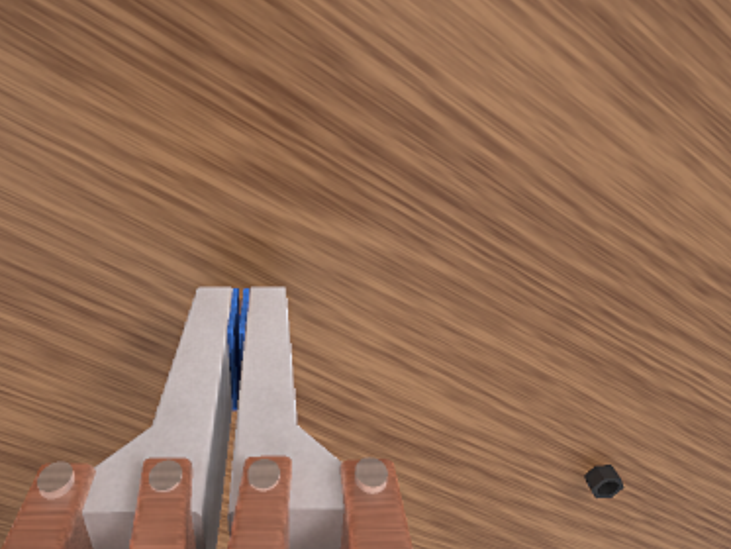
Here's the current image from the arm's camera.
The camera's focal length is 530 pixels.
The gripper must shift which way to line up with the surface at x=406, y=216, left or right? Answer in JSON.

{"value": "right"}

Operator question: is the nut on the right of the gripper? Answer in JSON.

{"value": true}

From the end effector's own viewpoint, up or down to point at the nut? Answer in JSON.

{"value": "down"}

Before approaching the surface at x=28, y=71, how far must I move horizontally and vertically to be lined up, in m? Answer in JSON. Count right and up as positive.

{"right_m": -0.041, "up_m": 0.055}

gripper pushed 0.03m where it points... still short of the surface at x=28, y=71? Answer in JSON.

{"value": false}

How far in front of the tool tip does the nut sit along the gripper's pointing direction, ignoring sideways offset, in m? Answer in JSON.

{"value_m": 0.011}

